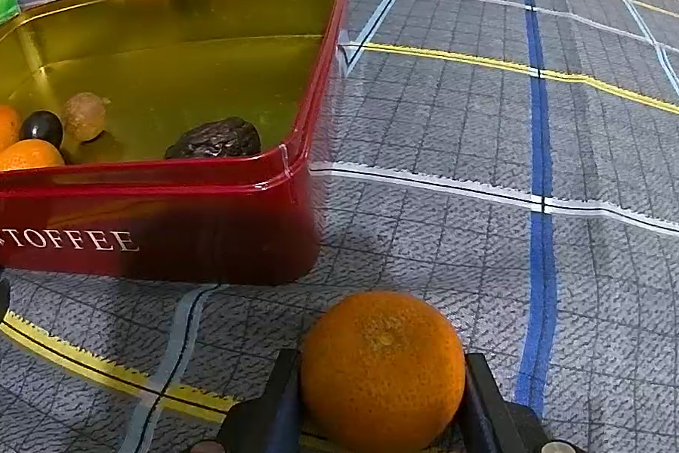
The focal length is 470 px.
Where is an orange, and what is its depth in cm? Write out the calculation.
Pixel: (381, 362)
Endpoints: (300, 373), (464, 373)
Apparent size = 464 − 300 = 164 px
Real size ≈ 3.7 cm
Depth = focal length × real size / apparent size = 470 × 3.7 / 164 = 10.6 cm
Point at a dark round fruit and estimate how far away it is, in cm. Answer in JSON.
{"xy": [41, 123], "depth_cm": 17.2}
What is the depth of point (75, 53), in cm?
25.1
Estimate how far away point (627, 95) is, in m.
0.237
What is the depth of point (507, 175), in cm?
18.6
